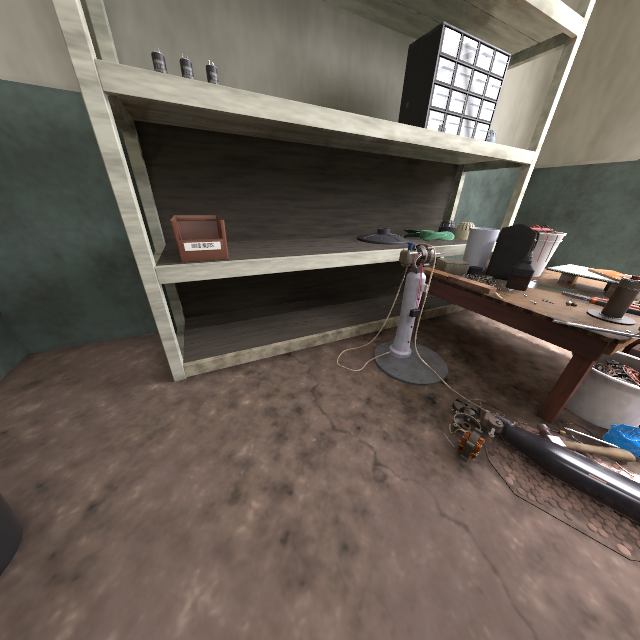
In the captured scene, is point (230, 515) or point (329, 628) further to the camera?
point (230, 515)

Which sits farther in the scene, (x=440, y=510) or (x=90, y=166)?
(x=90, y=166)

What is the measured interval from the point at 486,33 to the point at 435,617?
6.525ft

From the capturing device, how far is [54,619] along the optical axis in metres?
0.378

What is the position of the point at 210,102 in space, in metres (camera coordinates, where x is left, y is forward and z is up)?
(0.277, 0.597, 0.550)

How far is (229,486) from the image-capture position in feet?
1.833

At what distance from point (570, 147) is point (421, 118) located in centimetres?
161.1

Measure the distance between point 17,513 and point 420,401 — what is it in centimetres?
104.5

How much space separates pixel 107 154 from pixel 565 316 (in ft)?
4.190

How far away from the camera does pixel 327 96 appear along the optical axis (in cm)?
107.8

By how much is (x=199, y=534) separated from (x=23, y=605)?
0.863 feet

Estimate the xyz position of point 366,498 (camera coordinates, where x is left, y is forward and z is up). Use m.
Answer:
(-0.107, 0.545, -0.411)

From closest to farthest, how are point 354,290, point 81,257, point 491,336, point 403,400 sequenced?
point 403,400
point 81,257
point 491,336
point 354,290

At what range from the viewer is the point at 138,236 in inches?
25.41

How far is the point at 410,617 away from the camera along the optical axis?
390mm

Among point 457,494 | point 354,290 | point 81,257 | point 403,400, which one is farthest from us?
point 354,290

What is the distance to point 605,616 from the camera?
0.397 metres

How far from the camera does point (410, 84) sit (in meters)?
0.944

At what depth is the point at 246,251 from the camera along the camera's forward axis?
0.938 meters

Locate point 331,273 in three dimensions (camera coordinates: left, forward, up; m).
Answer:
(-0.071, 1.461, 0.288)

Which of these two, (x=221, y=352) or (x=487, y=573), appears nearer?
(x=487, y=573)

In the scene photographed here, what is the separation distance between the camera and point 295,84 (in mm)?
1009

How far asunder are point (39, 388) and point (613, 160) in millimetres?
3186
